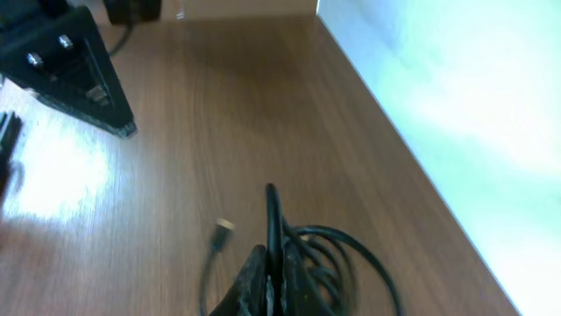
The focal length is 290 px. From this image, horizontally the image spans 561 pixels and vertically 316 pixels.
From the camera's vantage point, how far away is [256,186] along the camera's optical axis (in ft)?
1.635

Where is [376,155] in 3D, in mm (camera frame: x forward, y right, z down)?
(564, 195, -3)

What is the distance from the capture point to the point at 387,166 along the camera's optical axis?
55.0cm

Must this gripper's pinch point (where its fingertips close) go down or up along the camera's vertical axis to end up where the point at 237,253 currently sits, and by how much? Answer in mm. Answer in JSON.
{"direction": "down", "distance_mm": 108}

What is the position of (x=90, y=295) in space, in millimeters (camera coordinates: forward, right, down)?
(375, -249, 183)

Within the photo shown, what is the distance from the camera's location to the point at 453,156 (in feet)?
1.575

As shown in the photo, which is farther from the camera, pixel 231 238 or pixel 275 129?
pixel 275 129

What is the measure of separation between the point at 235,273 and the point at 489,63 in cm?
46.5

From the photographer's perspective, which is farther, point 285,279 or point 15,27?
point 15,27

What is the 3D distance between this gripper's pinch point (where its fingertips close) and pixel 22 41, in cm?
20.2

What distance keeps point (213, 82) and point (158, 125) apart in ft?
0.562

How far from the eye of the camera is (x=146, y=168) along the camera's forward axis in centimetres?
50.3

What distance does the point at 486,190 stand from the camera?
0.427 meters

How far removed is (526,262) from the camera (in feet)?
1.266

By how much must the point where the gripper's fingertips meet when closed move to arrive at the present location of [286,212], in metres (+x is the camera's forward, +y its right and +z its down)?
(0.378, 0.014, 0.057)

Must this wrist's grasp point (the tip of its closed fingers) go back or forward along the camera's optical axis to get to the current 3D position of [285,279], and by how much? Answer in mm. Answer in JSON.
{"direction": "back", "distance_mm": 25}

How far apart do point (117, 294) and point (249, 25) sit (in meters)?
0.748

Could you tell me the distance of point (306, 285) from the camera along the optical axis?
6.7 centimetres

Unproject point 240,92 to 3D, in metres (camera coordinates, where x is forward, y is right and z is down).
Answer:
(0.649, -0.085, -0.147)

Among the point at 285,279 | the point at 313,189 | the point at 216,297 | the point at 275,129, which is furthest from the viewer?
the point at 275,129

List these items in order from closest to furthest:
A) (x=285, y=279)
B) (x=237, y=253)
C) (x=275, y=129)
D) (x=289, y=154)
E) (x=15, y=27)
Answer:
(x=285, y=279)
(x=15, y=27)
(x=237, y=253)
(x=289, y=154)
(x=275, y=129)

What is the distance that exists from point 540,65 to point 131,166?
0.610 m

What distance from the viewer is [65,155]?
0.507 metres

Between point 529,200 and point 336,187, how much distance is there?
0.875 ft

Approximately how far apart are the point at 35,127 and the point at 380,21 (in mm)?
732

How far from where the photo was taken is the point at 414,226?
1.559 feet

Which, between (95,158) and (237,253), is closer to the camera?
(237,253)
